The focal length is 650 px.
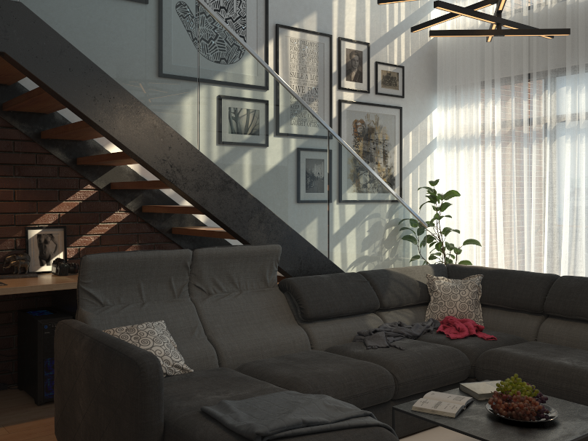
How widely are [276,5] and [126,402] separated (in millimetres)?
4087

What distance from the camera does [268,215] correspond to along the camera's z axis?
4.21m

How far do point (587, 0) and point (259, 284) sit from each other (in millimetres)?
3930

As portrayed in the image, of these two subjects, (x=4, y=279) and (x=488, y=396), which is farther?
(x=4, y=279)

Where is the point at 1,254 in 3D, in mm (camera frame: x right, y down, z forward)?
(-1975, 228, 4344)

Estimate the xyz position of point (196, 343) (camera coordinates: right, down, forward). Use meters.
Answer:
(-0.53, 0.66, 3.50)

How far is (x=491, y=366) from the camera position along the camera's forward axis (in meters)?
3.66

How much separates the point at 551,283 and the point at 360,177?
4.89 ft

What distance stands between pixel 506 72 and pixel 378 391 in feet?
13.5

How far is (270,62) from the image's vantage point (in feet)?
18.5

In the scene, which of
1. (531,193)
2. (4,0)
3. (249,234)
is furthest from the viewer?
(531,193)

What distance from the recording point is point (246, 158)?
4.14 m

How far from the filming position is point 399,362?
347 cm

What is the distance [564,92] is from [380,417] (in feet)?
13.0

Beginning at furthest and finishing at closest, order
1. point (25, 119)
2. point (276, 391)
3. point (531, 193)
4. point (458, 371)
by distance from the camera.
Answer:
1. point (531, 193)
2. point (25, 119)
3. point (458, 371)
4. point (276, 391)

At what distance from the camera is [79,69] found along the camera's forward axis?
342 centimetres

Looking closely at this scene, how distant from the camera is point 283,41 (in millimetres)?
5713

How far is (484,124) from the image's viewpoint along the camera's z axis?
21.6 feet

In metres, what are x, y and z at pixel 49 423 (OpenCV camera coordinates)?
(-1.38, 1.15, 3.68)

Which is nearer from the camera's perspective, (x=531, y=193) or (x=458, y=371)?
(x=458, y=371)

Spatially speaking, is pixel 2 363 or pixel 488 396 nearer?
pixel 488 396

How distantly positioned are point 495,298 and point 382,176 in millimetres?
2320

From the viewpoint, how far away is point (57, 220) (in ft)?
15.0
